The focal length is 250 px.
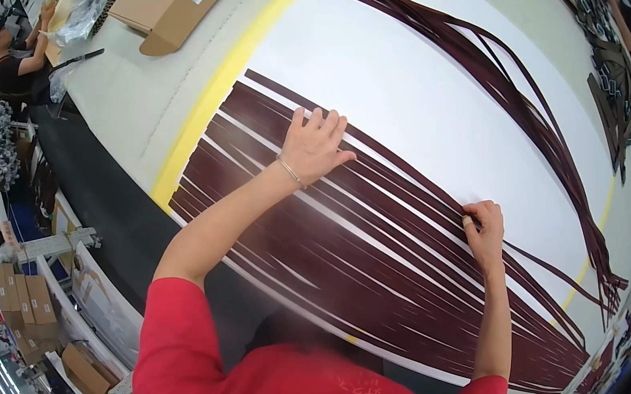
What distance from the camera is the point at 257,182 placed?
1.073 feet

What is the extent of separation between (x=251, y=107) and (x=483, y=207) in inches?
17.02

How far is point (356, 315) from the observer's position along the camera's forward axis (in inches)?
16.56

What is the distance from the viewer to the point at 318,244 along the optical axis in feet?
1.362

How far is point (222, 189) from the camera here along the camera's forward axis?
0.430 m

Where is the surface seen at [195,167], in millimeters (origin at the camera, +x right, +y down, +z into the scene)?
(-224, -53, 422)

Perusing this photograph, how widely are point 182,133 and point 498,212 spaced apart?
1.943 ft

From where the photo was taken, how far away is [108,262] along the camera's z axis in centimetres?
125.3

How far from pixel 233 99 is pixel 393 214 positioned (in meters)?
0.340

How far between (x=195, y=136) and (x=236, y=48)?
0.619 feet

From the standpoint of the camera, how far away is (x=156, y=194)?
1.427 feet

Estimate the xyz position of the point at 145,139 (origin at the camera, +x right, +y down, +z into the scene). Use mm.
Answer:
(-357, -117, 423)

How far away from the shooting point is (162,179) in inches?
16.87

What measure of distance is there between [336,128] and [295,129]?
6.6cm

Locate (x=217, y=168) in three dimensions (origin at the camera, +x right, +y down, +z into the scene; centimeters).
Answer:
(-17.7, -5.1, 42.0)

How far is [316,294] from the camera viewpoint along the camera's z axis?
420 millimetres

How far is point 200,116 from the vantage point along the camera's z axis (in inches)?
16.14

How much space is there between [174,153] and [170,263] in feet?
0.822

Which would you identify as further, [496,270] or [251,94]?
[251,94]
